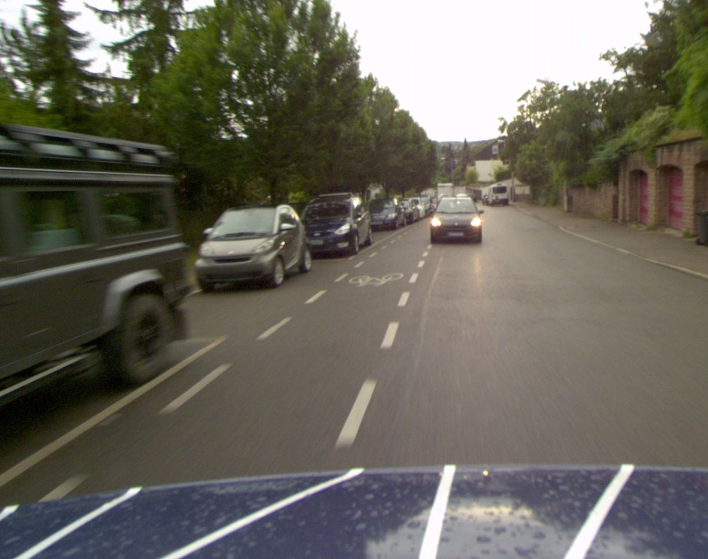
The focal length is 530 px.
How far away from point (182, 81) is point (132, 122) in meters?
4.12

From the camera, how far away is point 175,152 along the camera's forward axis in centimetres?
1812

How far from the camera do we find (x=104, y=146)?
15.5 m

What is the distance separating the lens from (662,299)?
760 cm

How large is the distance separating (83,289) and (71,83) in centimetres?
1432

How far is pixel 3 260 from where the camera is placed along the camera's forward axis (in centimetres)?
404

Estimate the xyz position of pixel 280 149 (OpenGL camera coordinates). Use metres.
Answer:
(-2.25, 4.35, -17.74)

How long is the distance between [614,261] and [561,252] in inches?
92.6

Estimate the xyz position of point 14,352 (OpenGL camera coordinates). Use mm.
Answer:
(-2145, -434, -4039)

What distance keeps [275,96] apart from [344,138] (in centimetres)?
791

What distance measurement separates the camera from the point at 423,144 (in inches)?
1415

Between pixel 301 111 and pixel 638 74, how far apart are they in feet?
60.6

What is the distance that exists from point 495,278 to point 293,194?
22.1 meters

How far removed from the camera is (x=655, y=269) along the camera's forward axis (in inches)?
408

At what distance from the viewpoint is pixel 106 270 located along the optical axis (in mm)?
5013

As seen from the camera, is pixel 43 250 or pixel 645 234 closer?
pixel 43 250

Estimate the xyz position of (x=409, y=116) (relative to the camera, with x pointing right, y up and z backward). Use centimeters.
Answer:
(419, 1181, -3692)

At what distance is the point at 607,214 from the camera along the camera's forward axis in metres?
23.0

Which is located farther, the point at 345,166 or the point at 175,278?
the point at 345,166

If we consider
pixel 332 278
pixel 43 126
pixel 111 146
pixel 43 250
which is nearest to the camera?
pixel 43 250

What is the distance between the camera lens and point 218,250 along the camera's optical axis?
10.2 metres

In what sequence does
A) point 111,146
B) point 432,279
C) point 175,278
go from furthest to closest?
point 111,146 > point 432,279 > point 175,278

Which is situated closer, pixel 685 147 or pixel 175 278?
pixel 175 278
